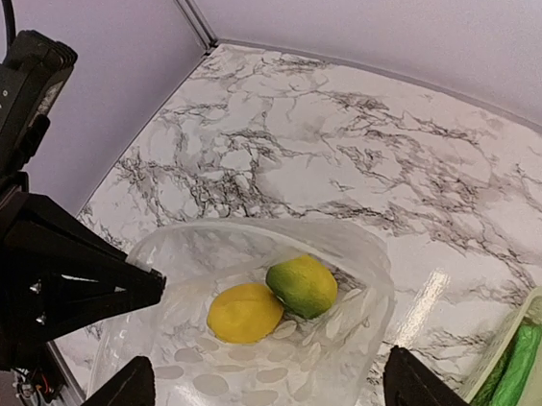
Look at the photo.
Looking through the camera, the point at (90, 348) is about 0.447 m away.
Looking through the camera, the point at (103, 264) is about 0.135 m away.
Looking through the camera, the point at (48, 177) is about 0.580 m away.
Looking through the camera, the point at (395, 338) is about 0.324 m away.
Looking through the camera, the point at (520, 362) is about 0.235 m away.
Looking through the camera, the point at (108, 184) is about 0.608 m away.
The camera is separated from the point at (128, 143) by 0.654 m.
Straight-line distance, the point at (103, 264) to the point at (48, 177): 0.595 m.
